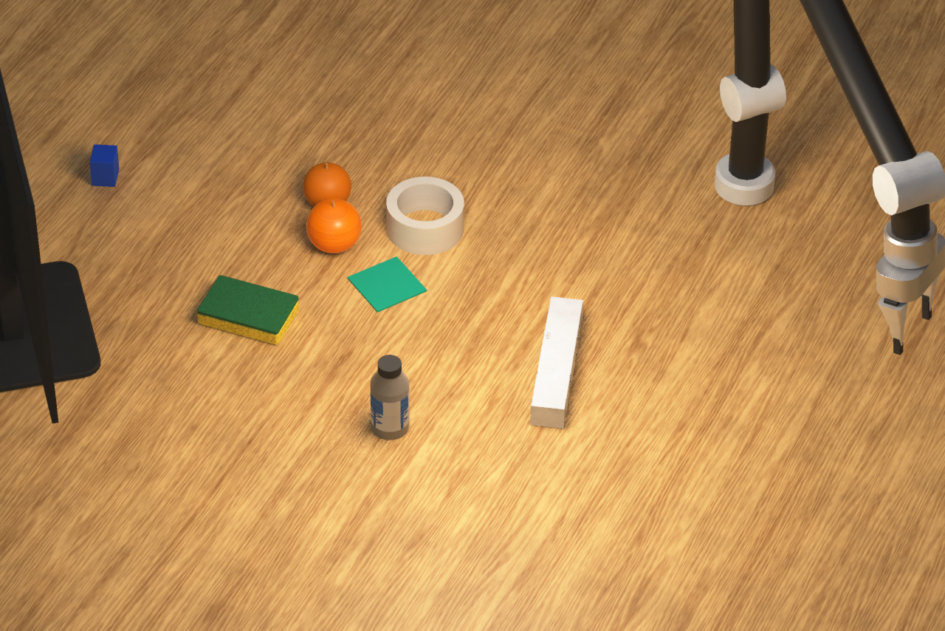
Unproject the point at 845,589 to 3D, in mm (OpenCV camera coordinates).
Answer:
(452, 332, 3866)

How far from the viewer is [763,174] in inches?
171.69

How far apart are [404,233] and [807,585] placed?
2.536ft

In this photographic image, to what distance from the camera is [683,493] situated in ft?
13.05

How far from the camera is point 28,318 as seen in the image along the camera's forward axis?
13.122 feet

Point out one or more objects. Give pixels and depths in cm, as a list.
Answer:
- sponge (248, 309): 417.0 cm
- bottle (389, 399): 398.7 cm

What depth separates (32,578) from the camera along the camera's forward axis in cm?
386.3

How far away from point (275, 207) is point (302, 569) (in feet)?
2.16

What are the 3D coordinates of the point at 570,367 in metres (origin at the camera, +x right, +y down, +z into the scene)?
(0.125, 0.067, 4.085)

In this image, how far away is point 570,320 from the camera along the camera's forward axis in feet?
13.61

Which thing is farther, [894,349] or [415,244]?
[415,244]

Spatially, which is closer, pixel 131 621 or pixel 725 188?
pixel 131 621

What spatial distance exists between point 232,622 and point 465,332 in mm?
574

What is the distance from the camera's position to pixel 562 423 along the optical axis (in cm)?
404.9

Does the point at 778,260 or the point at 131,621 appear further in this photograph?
the point at 778,260

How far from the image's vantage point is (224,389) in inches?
161.42

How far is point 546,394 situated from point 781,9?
35.74 inches

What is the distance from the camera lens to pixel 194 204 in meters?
4.36
